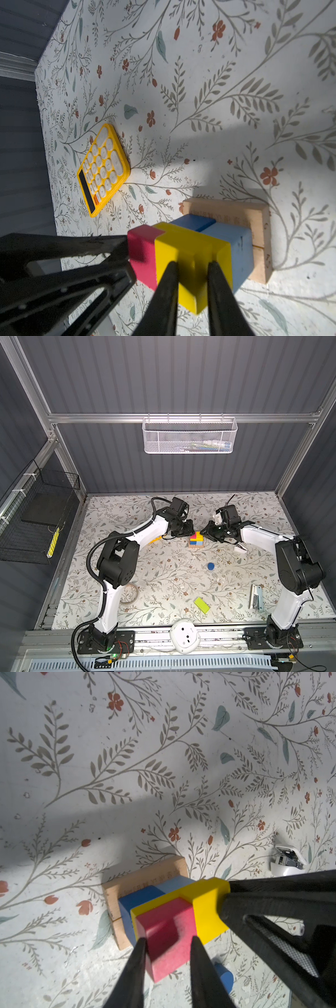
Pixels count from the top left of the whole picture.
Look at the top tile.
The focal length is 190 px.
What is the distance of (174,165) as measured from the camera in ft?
0.658

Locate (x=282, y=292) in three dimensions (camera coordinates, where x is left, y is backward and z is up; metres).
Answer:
(-0.084, -0.128, -0.085)

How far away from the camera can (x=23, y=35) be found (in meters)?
0.516

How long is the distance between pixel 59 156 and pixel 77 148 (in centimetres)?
12.9

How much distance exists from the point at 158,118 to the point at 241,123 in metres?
0.100

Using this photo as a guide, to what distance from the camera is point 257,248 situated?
12.4 centimetres

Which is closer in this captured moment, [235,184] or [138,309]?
[235,184]

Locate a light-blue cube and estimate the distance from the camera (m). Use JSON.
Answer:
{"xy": [238, 247], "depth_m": 0.114}

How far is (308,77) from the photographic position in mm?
102

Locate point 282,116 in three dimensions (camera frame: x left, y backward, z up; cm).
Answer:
(-7.7, -11.5, 3.2)

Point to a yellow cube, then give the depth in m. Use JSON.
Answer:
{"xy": [189, 241], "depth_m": 0.103}

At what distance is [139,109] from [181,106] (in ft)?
0.239

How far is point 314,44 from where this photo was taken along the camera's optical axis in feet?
0.320

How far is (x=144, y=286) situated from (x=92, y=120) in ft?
0.840

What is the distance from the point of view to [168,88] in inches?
7.62

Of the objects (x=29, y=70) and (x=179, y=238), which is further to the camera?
(x=29, y=70)

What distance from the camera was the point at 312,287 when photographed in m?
0.113

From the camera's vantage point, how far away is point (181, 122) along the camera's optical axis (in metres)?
0.184
